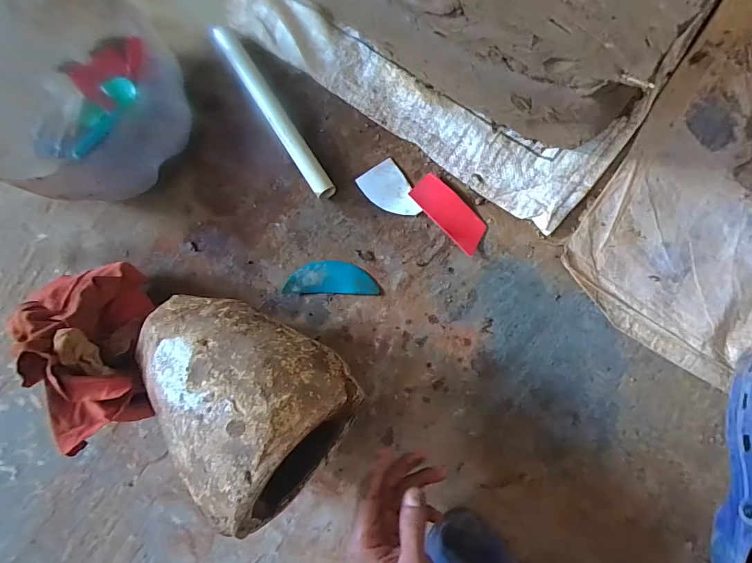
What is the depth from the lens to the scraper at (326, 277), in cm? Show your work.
Opposite edges: (282, 288), (382, 290)
True size across the view ~ 12.7 cm
Size in pixels = sqrt((382 - 282)**2 + (290 - 288)**2) = 100 px
Focal length ~ 410 px
Distance from the camera = focal length * true size / size in pixels = 410 * 12.7 / 100 = 52.1 cm
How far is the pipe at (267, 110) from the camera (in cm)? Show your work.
Opposite edges: (217, 26), (330, 197)
True size across the view ~ 26.4 cm
Size in pixels = sqrt((330 - 217)**2 + (197 - 26)**2) = 205 px
Distance from the camera = focal length * true size / size in pixels = 410 * 26.4 / 205 = 52.8 cm
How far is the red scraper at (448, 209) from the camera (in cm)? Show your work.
Opposite edges: (418, 181), (480, 243)
True size across the view ~ 10.8 cm
Size in pixels = sqrt((480 - 418)**2 + (243 - 181)**2) = 88 px
Distance from the camera = focal length * true size / size in pixels = 410 * 10.8 / 88 = 50.3 cm
